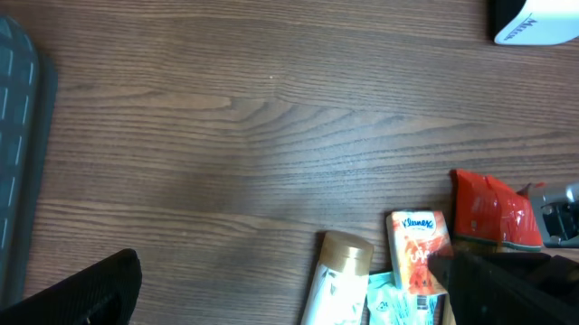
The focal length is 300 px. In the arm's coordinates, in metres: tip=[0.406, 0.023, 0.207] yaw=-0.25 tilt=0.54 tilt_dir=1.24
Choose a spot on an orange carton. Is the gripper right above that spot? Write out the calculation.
Orange carton: at (419, 237)
Where the gripper would land: (280, 212)
Error right in the image: about 0.133 m
Error up in the image: about -0.022 m
Image right, in the arm's axes = (cos(yaw), sin(yaw)) = (cos(-0.25), sin(-0.25)) = (0.969, -0.247)
Image up, in the arm's axes = (-sin(yaw), cos(yaw)) = (0.247, 0.969)
Move = error right * image right + error up * image up = 0.133 * (0.969, -0.247) + (-0.022) * (0.247, 0.969) = (0.123, -0.054) m
New position = tip + move = (0.406, 0.023) + (0.123, -0.054) = (0.529, -0.031) m
Distance to move = sqrt(0.123^2 + (-0.054)^2) = 0.134 m
Lined up (within 0.02 m)? 0.134 >= 0.02, so no
